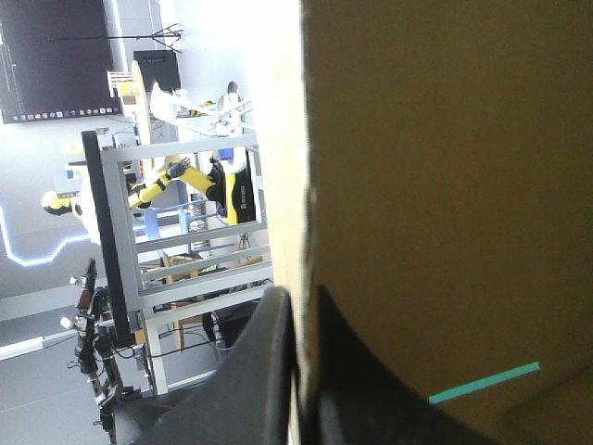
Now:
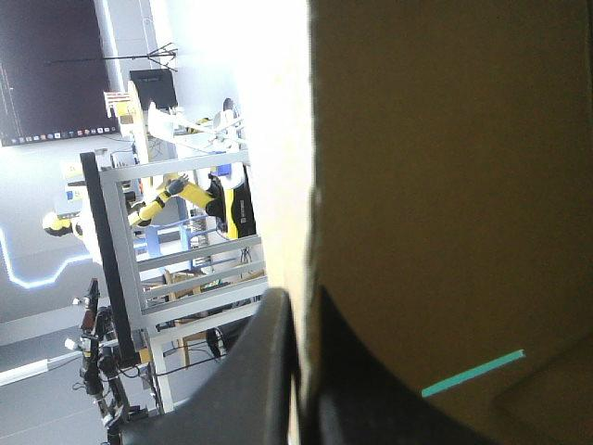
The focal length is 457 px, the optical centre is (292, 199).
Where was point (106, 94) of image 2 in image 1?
[109, 73]
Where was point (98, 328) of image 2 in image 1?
[94, 308]
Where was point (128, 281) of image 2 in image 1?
[126, 263]
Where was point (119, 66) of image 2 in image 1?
[124, 45]
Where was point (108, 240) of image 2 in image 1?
[107, 220]
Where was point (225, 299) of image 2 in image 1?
[222, 284]
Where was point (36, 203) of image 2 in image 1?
[36, 181]
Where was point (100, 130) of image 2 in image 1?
[102, 110]
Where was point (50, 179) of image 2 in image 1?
[50, 157]
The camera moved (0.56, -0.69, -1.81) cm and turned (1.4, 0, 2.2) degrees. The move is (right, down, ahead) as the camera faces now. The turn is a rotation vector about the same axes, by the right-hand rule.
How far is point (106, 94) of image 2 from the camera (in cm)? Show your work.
Match in image 1: (109, 73)
Lens distortion: small
Corrected for the turn = (109, 73) rotated by (-1.4, 0, -2.2) degrees = (106, 92)
Shift in y = 92 - 94 = -2 px, too small to triangulate
Estimated depth ~ 506.1 cm
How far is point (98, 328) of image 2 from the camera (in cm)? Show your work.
Match in image 1: (94, 308)
Lens distortion: small
Corrected for the turn = (94, 308) rotated by (-1.4, 0, -2.2) degrees = (97, 327)
Shift in x = 97 - 98 = -1 px, too small to triangulate
Estimated depth ~ 238.5 cm
